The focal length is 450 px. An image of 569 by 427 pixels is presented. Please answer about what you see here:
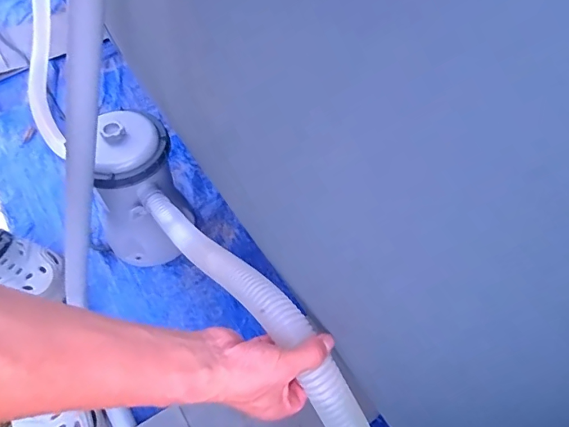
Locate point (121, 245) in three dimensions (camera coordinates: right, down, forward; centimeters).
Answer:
(-29.8, 5.9, 81.3)

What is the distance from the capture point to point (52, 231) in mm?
858

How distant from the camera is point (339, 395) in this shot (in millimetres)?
407

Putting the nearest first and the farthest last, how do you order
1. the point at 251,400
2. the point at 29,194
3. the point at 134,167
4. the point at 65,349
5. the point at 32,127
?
the point at 65,349 < the point at 251,400 < the point at 134,167 < the point at 29,194 < the point at 32,127

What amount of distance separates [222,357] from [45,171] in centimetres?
77.0

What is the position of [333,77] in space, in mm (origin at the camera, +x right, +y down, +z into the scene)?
(60, -165, 542)

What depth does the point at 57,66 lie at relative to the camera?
3.703 ft

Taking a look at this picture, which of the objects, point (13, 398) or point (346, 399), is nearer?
point (13, 398)

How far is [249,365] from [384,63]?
1.149 ft

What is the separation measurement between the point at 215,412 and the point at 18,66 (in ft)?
3.197

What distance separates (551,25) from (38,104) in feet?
3.346

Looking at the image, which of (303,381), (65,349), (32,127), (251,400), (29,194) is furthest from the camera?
(32,127)

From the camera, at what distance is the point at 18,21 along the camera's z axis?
1.216 metres

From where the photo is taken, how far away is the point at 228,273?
48.1 centimetres

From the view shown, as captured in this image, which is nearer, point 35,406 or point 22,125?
point 35,406

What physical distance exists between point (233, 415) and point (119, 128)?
1.535ft

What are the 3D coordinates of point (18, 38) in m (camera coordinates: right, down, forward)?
(-0.716, -0.471, 1.199)

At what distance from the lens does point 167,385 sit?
1.015 ft

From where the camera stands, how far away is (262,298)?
43.4 cm

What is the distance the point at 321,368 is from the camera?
0.404m

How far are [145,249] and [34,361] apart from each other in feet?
1.812

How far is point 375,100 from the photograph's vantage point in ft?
1.725

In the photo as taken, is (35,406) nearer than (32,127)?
Yes
